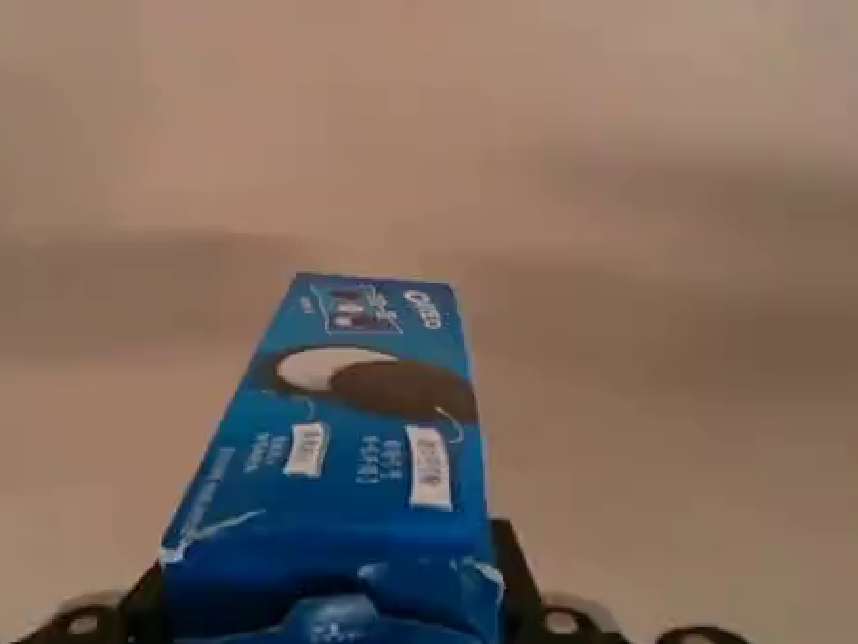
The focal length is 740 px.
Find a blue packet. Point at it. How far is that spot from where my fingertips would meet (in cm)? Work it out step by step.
Where the fingertips would meet: pixel (351, 549), depth ≈ 15.6 cm
Blue packet: pixel (335, 583), depth ≈ 11.0 cm
Ahead = object depth - fingertip depth = 11.0 - 15.6 = -4.6 cm
Right of the fingertips ≈ 0.0 cm
Down from the fingertips ≈ -1.0 cm
Distance = √(ahead² + right² + down²) = √((-4.6)² + 0.0² + (-1.0)²) = 4.7 cm
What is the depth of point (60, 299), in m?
0.408
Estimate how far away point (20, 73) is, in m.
0.366
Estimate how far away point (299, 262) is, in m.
0.412
